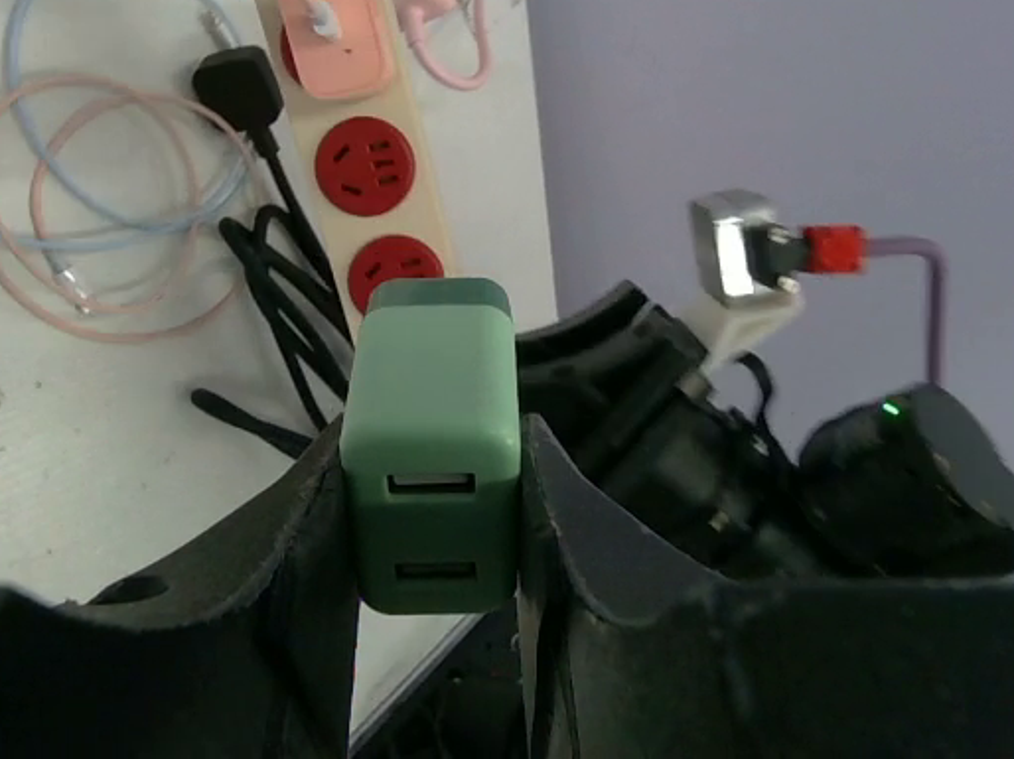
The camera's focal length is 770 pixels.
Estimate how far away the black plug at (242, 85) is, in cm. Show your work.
Physical size ≈ 4.0 cm
Edge pixels: (209, 56), (277, 115)
Size in pixels = √((277 − 209)² + (115 − 56)²) = 90 px
Distance = focal length × physical size ÷ size in pixels = 770 × 4.0 ÷ 90 = 34.2 cm
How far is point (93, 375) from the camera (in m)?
0.325
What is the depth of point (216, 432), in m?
0.377
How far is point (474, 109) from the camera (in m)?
0.571
